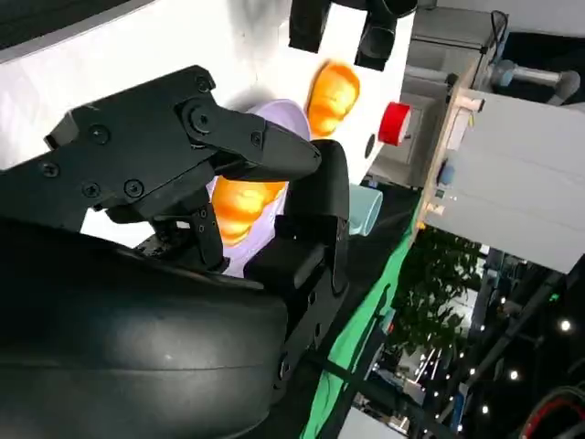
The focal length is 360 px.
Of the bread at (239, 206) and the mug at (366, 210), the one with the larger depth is the mug.
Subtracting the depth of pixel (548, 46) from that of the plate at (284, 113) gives -74.0in.
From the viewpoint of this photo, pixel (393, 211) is 45.4in away.
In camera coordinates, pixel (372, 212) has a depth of 22.3in.
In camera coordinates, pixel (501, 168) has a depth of 85.9in.
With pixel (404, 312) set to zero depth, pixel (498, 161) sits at -78.1in.
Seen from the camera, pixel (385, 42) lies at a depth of 11.1in.
